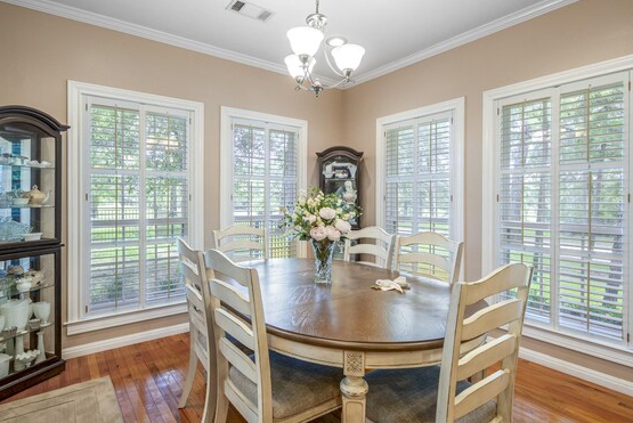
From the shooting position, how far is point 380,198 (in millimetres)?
4115

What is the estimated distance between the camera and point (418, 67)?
3692 mm

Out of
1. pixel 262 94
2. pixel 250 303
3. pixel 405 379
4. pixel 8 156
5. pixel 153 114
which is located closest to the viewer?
pixel 250 303

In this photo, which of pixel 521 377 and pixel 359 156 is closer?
pixel 521 377

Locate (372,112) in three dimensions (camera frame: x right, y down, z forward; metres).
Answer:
(0.65, -1.17, 4.20)

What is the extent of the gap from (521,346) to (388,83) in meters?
2.88

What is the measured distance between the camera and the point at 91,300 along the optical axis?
2940mm

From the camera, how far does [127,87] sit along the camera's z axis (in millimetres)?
3061

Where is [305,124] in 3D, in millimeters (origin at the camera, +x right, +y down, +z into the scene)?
(-136, -1021, 4203)

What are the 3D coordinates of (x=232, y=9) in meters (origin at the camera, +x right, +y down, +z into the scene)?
(-0.66, -1.59, 2.80)

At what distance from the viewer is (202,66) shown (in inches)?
137

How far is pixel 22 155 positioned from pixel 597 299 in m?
4.15

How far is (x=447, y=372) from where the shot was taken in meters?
1.14

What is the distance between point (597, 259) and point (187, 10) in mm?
3573

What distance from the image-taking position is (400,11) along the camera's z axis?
2831 mm

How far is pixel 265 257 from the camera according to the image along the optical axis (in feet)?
10.1

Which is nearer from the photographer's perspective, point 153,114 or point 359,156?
point 153,114

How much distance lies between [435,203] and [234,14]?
2.47m

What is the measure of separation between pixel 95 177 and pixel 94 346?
4.58 feet

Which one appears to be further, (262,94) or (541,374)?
(262,94)

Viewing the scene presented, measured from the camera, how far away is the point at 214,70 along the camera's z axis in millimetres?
3549

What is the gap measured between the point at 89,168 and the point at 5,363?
1479 mm

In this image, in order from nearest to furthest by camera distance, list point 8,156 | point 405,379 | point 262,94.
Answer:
point 405,379 → point 8,156 → point 262,94
